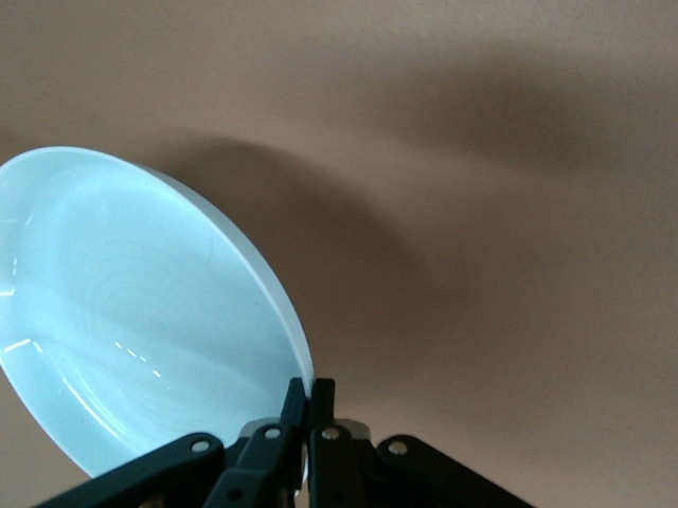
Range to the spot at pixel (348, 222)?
22.9cm
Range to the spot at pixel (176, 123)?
23.1cm
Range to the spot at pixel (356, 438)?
12.2cm
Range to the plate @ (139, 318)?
19.2cm
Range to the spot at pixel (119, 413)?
21.9cm
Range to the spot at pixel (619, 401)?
23.2cm
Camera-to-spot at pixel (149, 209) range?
16.4cm
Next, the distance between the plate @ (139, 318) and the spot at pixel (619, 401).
26.3cm
